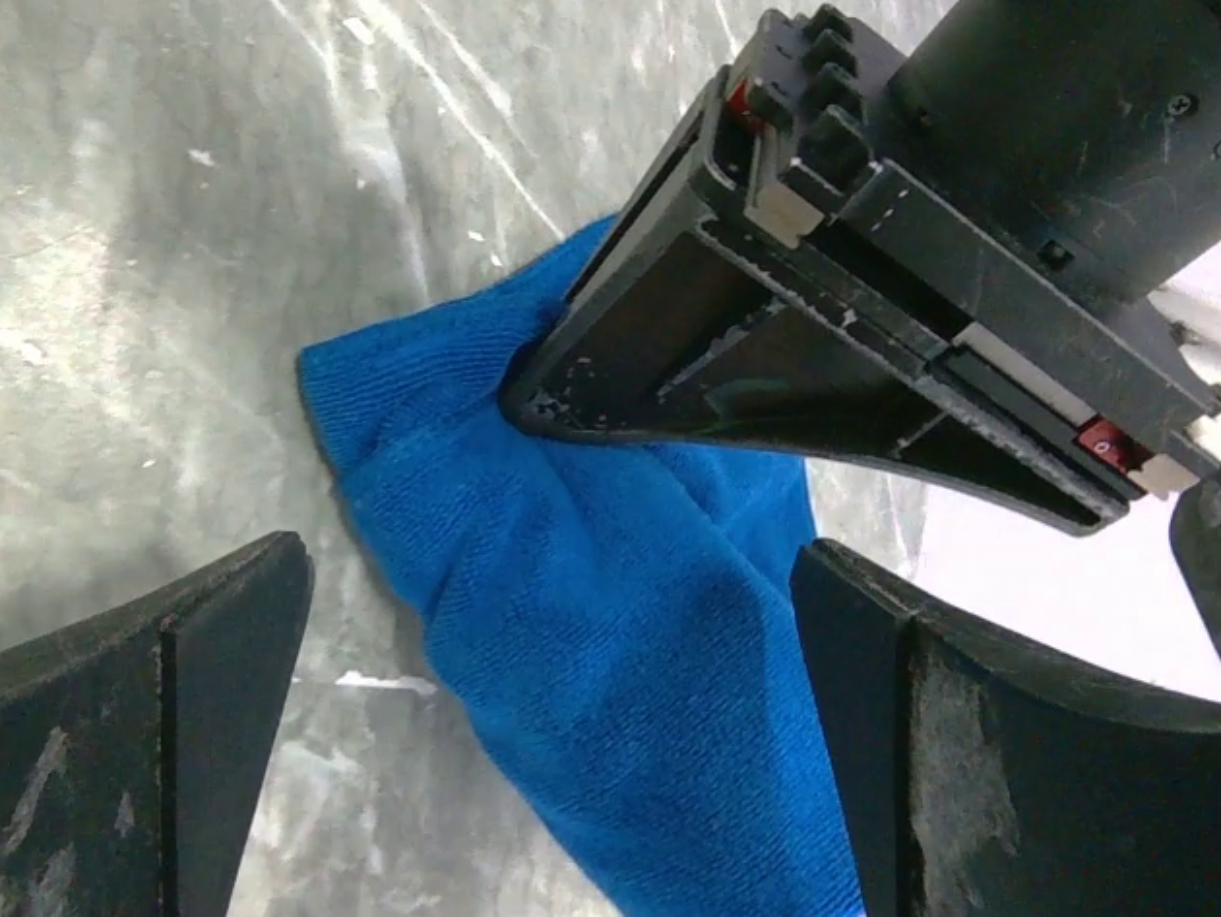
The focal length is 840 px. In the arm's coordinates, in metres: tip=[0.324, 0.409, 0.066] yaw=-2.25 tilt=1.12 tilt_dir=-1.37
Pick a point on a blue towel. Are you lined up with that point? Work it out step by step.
Blue towel: at (584, 559)
Where the gripper would land if lowered straight down: (413, 529)
Gap right in the picture ≈ 0.023 m
Gap up in the picture ≈ -0.007 m
Picture right, in the arm's axes = (cos(yaw), sin(yaw)) = (cos(-2.25), sin(-2.25)) = (-0.628, -0.778)
Picture up, in the arm's axes = (-sin(yaw), cos(yaw)) = (0.778, -0.628)
Move = gap right * picture right + gap up * picture up = 0.023 * (-0.628, -0.778) + (-0.007) * (0.778, -0.628) = (-0.020, -0.013) m
Goal = tip + move = (0.324, 0.409) + (-0.020, -0.013) = (0.304, 0.396) m
Length of the move = sqrt((-0.020)^2 + (-0.013)^2) = 0.024 m
Lined up (within 0.02 m)? 0.024 >= 0.02, so no
